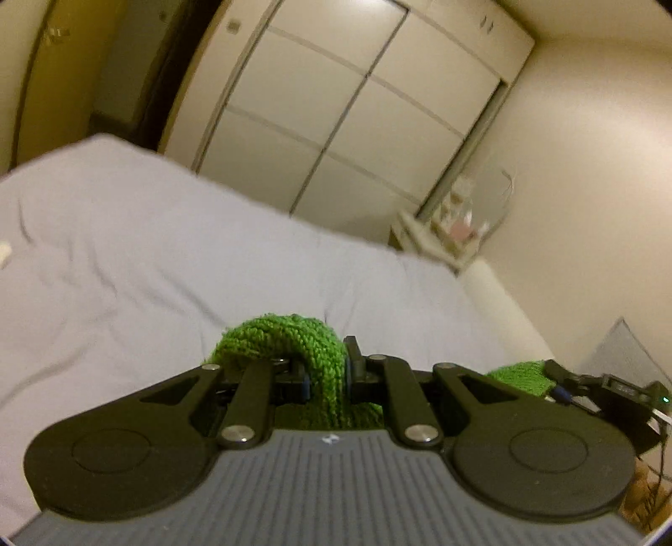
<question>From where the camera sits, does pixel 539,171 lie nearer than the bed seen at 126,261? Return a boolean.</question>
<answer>False</answer>
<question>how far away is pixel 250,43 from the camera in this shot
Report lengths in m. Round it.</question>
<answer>1.62 meters</answer>
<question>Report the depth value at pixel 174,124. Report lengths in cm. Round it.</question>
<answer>187 centimeters</answer>
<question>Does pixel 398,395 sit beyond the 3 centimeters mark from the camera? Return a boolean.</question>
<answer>True</answer>
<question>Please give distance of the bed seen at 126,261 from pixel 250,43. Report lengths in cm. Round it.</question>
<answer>176 centimeters</answer>
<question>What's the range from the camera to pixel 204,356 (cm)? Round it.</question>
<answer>62 centimeters</answer>
